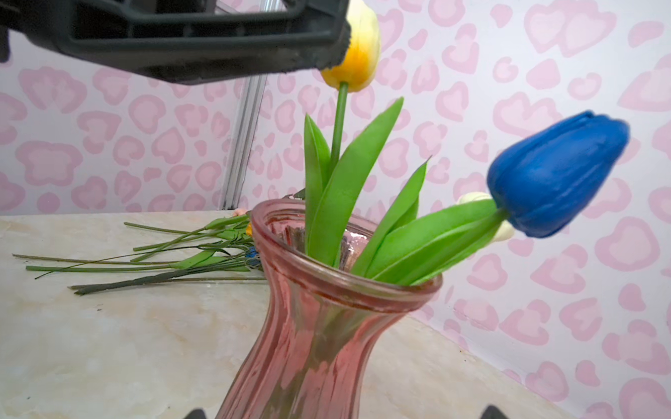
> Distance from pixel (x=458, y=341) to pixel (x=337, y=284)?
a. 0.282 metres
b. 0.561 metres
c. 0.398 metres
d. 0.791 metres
b
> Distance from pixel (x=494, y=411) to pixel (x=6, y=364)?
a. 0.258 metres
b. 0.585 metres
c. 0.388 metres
c
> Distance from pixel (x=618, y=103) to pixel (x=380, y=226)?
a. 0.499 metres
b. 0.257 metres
a
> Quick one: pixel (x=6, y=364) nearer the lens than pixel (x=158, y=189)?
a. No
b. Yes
b
